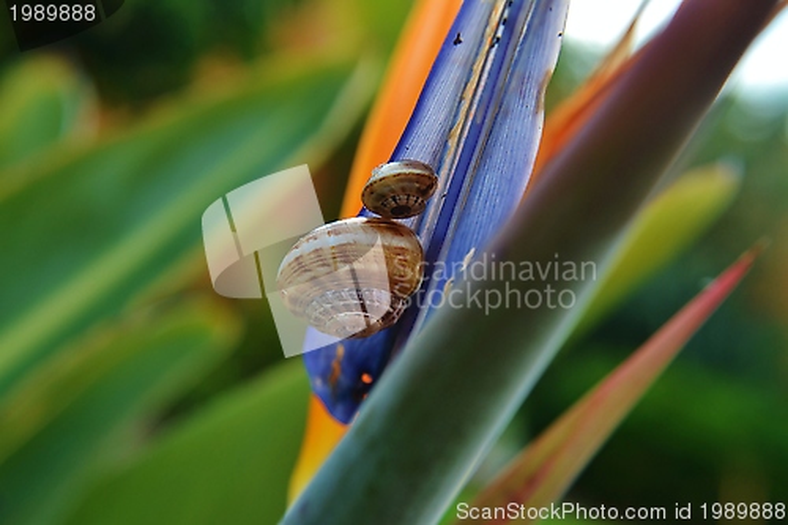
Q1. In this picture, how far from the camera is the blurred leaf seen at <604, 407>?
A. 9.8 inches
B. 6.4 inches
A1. B

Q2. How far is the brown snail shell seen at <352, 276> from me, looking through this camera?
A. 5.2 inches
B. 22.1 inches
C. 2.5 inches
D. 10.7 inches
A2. A

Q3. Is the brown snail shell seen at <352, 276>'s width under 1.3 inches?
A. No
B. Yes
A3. B

